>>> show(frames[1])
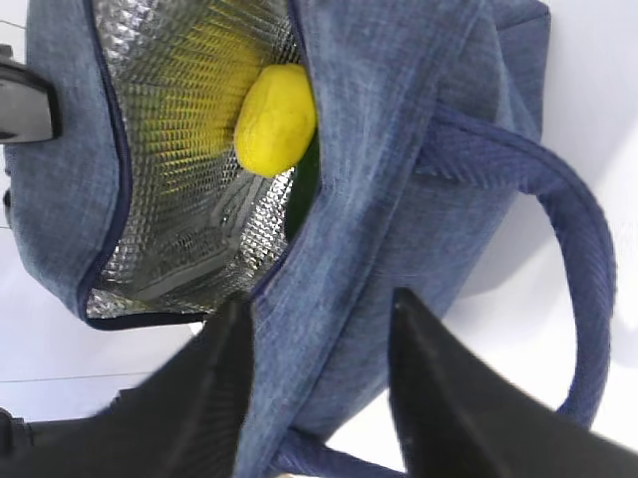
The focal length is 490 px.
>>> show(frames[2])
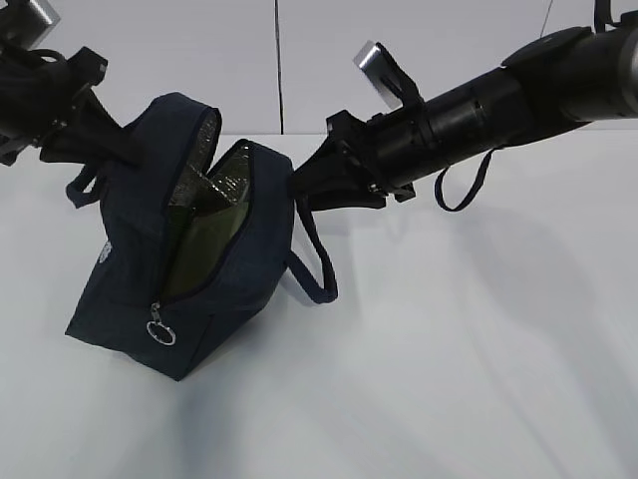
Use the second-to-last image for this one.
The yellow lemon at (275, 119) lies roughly 18.4 centimetres from the fingertips.
